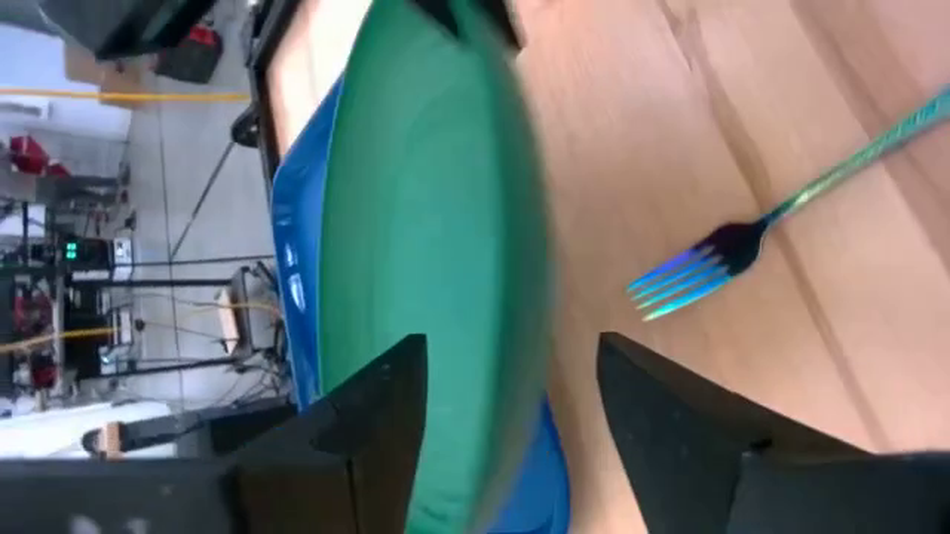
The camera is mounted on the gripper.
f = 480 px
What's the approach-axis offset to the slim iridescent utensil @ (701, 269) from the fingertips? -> 134mm from the fingertips.
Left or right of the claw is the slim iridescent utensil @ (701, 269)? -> Should be right.
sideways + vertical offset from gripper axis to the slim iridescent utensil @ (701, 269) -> The gripper should go 103mm to the right and 26mm down.
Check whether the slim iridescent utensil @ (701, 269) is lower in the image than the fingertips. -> No.
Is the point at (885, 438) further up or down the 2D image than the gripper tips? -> In the 2D image, the point at (885, 438) appears further down.
